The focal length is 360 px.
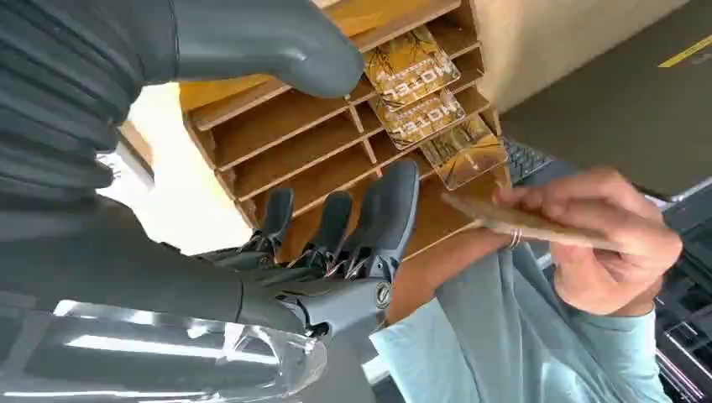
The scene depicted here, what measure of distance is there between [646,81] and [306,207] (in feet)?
1.138

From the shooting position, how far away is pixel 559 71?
43.9 centimetres

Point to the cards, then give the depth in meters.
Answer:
[411,68], 0.253 meters

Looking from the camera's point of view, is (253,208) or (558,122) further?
(558,122)

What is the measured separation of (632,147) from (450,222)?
14.9cm

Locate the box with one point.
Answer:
(286, 143)

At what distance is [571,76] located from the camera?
0.446 meters

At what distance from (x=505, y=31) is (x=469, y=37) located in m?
0.139

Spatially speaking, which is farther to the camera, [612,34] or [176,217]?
[612,34]

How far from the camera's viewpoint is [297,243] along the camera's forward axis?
31.2cm

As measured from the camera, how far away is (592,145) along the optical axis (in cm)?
30.6

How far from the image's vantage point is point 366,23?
24.8 centimetres

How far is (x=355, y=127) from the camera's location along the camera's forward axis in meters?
0.265

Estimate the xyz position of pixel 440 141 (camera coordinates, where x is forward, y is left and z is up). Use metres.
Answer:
(0.291, -0.067, 0.050)

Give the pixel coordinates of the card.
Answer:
[520,220]

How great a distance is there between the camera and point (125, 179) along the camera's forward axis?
0.261 meters

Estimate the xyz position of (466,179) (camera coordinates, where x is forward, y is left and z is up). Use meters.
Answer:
(0.278, -0.084, 0.019)

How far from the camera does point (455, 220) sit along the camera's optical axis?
313 mm

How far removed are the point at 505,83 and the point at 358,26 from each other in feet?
0.797

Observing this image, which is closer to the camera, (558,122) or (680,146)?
(680,146)
